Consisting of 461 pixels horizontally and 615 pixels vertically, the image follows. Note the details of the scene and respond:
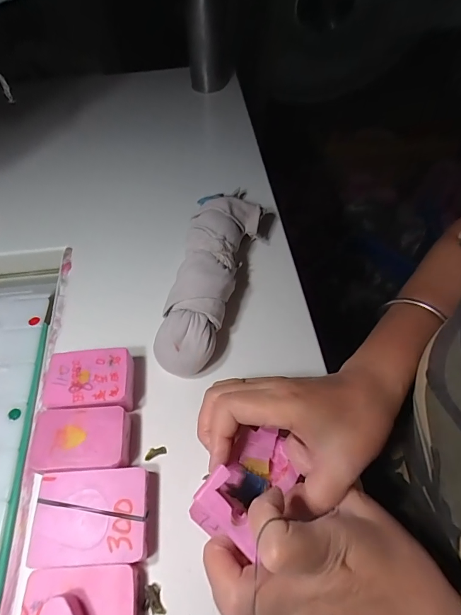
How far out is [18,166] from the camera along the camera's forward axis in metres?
0.738

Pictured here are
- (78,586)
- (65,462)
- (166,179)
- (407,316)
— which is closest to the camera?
(78,586)

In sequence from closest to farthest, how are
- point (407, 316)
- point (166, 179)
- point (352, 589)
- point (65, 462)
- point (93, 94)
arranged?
point (352, 589) → point (65, 462) → point (407, 316) → point (93, 94) → point (166, 179)

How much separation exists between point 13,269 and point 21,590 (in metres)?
0.330

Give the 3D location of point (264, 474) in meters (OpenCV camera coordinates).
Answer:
(0.023, 0.119, 0.263)

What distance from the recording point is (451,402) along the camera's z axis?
9.22 inches

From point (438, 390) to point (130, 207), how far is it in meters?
0.781

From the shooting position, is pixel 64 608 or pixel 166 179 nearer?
pixel 64 608

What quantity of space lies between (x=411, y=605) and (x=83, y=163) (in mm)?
839

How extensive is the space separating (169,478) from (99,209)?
0.725 m

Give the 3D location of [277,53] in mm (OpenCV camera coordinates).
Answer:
(98, -558, 808)

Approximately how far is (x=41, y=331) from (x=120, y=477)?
6.59 inches

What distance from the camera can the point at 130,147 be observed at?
0.740m

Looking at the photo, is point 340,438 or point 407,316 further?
point 407,316

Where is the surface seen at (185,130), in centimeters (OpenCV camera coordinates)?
(-9.1, -34.3, 70.2)

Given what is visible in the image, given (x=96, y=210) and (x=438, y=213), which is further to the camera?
(x=438, y=213)

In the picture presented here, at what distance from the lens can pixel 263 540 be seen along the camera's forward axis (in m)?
0.183

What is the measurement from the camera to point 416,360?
0.277 m

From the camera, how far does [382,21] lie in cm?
87.1

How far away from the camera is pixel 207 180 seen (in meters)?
0.815

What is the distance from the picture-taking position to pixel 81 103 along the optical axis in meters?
0.675

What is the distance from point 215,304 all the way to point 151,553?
0.196 meters

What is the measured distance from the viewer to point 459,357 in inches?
9.36
